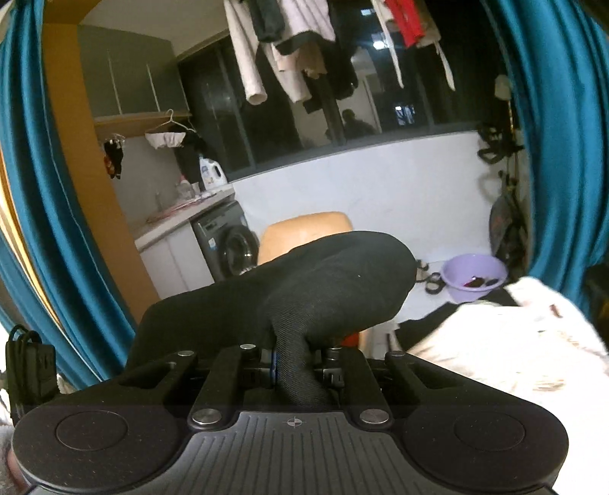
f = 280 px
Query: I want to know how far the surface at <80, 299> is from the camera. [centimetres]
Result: In camera coordinates, the surface at <80, 299> has a depth of 109 centimetres.
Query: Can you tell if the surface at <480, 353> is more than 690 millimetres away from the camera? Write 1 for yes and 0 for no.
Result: 0
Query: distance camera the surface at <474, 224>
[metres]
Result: The camera sees the surface at <474, 224> at a depth of 1.96 metres.
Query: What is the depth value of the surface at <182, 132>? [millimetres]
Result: The distance from the camera to the surface at <182, 132> is 2039 millimetres.
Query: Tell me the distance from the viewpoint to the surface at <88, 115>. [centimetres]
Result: Measured from the camera, the surface at <88, 115> is 104 centimetres away.
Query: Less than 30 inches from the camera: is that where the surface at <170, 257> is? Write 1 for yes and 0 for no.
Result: 0
